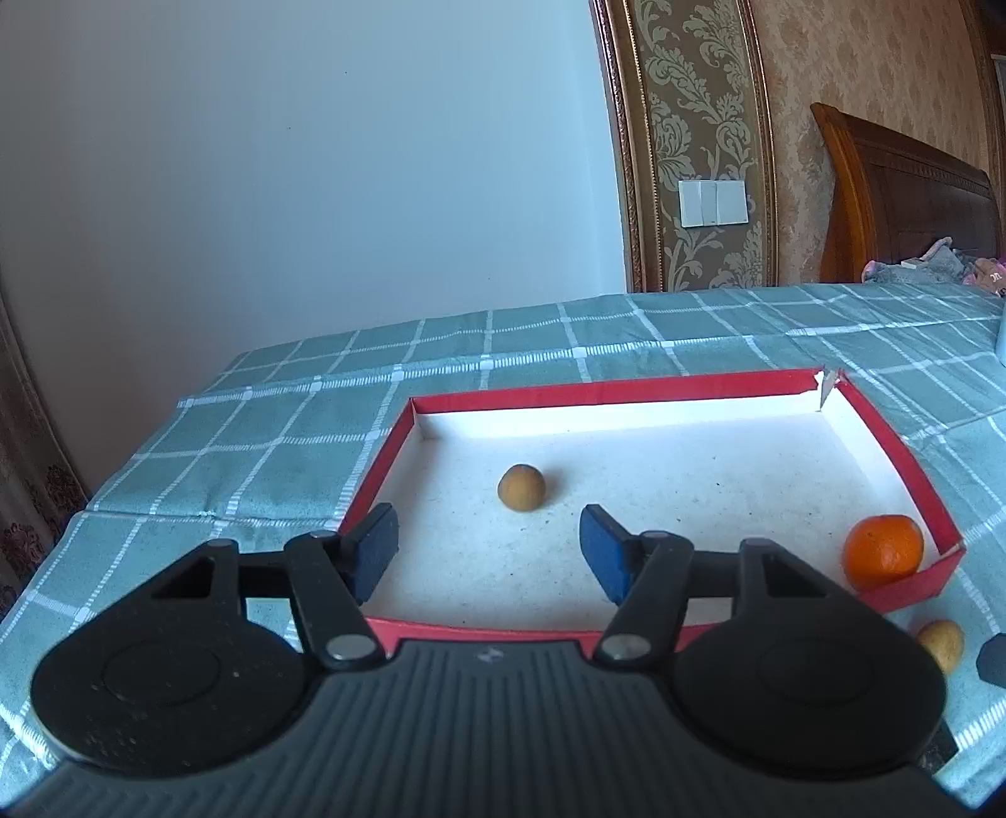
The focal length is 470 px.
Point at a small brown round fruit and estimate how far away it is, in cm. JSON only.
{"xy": [522, 487], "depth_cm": 25.4}
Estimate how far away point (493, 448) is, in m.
0.313
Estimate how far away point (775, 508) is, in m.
0.225
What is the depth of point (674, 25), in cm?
60.6
